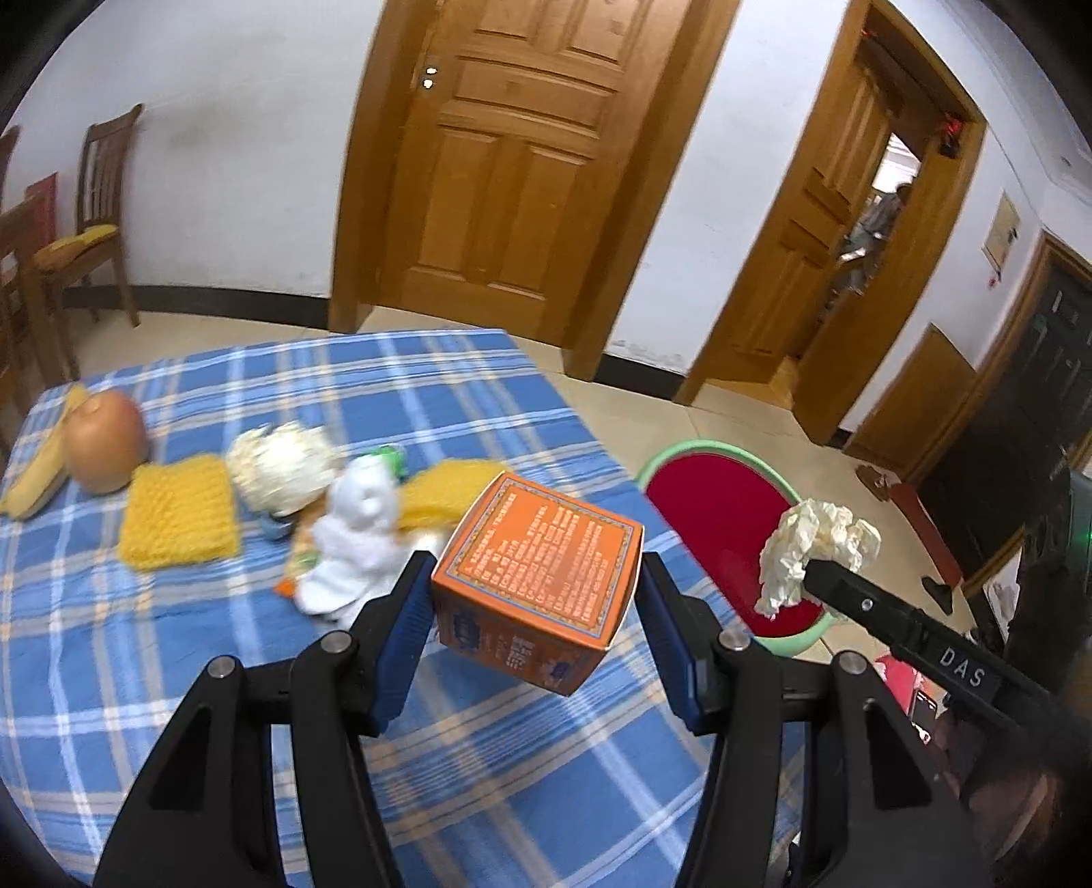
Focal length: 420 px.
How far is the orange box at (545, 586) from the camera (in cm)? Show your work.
Real span ≈ 4.7 cm
Edge pixels: (447, 546), (622, 618)
Span in pixels = sqrt((622 - 447)^2 + (618 - 546)^2) = 189 px
Depth = focal length * real span / span in pixels = 420 * 4.7 / 189 = 10.4 cm
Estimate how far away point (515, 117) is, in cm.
105.8
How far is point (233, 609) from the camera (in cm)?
16.8
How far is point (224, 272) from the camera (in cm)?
110.0
